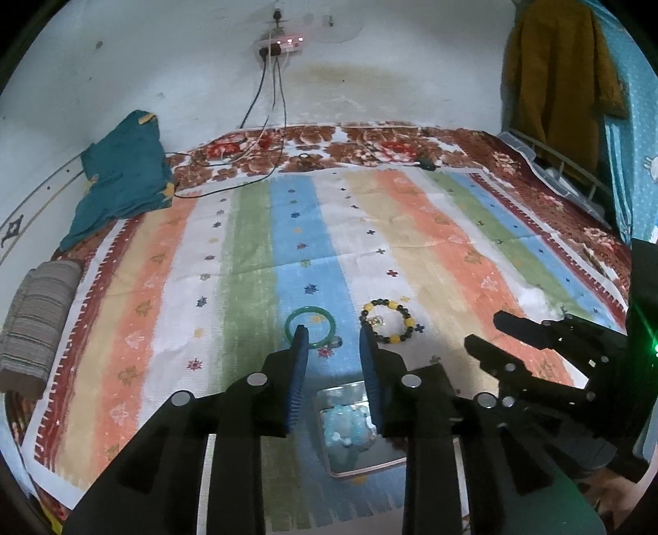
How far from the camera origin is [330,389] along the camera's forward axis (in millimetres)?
234

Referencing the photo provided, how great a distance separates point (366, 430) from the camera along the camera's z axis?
9.71 inches

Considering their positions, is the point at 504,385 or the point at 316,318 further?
the point at 316,318

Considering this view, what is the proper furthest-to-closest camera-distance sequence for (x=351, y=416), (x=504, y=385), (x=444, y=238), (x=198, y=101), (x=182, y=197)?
(x=198, y=101), (x=182, y=197), (x=444, y=238), (x=351, y=416), (x=504, y=385)

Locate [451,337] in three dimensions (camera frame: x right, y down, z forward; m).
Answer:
(0.175, 0.097, 0.339)

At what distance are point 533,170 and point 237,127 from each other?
1.350m

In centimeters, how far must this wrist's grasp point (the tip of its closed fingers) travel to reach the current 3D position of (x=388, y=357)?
4.4

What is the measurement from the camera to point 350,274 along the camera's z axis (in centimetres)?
43.4

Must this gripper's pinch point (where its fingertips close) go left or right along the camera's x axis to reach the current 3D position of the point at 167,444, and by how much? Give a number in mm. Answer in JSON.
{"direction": "left", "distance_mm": 45}

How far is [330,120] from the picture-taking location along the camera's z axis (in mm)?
928

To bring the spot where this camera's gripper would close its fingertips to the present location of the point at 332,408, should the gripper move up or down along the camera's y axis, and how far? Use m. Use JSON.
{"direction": "down", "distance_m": 0.124}

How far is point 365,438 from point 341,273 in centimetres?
27.2

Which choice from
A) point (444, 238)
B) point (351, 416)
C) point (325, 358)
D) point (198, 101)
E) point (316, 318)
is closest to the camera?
point (351, 416)

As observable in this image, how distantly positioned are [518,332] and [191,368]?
37.8 cm

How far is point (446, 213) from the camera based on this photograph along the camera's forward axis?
1.950ft

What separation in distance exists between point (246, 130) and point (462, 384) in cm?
108.3

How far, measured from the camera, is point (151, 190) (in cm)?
63.5

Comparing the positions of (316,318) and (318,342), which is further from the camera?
(316,318)

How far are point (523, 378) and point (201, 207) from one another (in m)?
0.728

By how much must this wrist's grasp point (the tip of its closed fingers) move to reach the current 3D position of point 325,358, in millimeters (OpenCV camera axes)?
(-11, 81, 194)

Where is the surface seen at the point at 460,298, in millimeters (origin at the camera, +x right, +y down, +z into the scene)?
(219, 47, 396)

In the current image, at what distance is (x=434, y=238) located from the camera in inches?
20.06

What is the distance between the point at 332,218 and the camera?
0.561 meters

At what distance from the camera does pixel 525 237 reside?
1.788 ft

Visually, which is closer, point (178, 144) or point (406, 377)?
point (406, 377)

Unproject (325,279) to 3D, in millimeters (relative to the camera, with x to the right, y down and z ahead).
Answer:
(-13, 12, 429)

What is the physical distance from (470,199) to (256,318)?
0.683 metres
